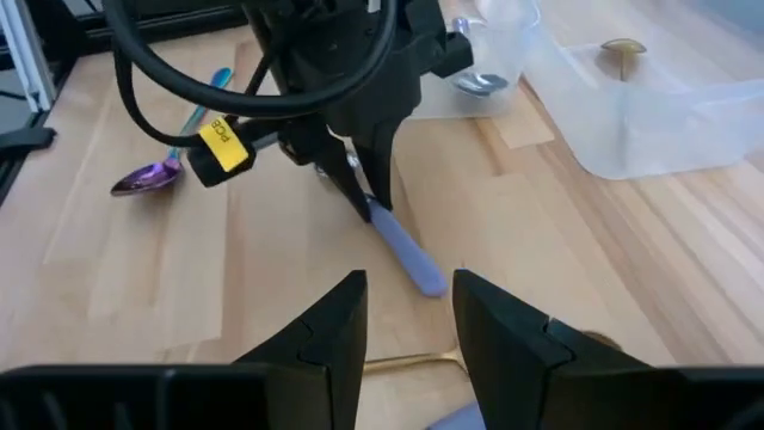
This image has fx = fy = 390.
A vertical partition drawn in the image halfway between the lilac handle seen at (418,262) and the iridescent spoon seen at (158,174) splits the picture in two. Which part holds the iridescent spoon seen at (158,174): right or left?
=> Left
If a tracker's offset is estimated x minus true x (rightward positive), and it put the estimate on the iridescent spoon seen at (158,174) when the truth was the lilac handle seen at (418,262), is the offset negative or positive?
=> Negative
